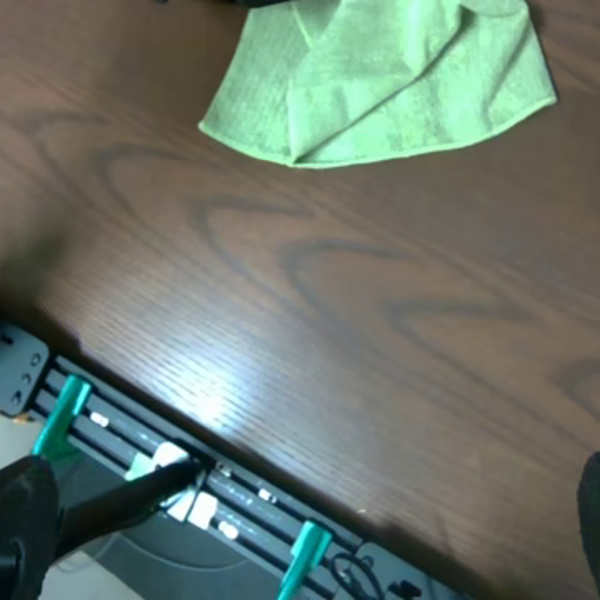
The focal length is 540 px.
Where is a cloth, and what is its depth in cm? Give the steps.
Pixel: (369, 80)
Endpoints: (222, 84), (550, 84)
Size in pixels = 550 - 222 = 328 px
Real size ≈ 27.8 cm
Distance = focal length * real size / size in pixels = 540 * 27.8 / 328 = 45.8 cm
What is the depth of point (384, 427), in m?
0.43
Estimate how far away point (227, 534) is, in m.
0.43
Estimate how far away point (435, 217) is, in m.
0.44
